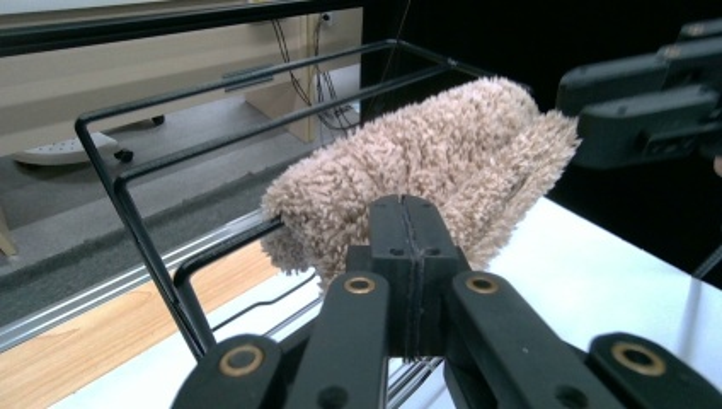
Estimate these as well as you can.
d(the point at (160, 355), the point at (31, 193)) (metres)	1.46
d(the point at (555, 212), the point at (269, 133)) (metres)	1.49
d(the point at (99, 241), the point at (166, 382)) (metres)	1.14
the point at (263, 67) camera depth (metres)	1.40
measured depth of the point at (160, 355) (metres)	0.34
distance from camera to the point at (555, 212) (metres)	0.55
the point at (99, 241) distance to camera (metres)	1.22
